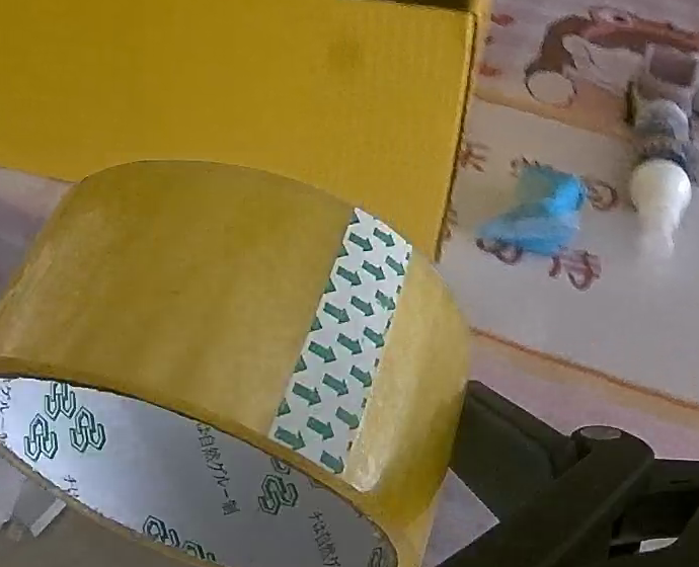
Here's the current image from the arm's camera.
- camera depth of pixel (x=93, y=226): 10.4 centimeters.
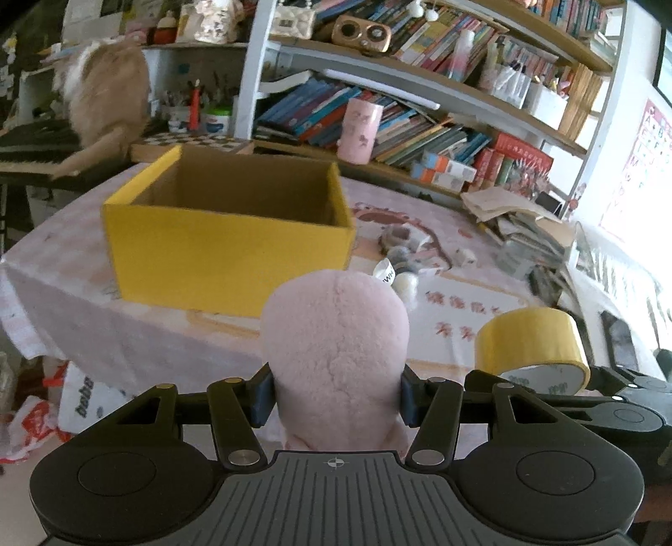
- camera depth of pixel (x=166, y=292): 29.1 centimeters.
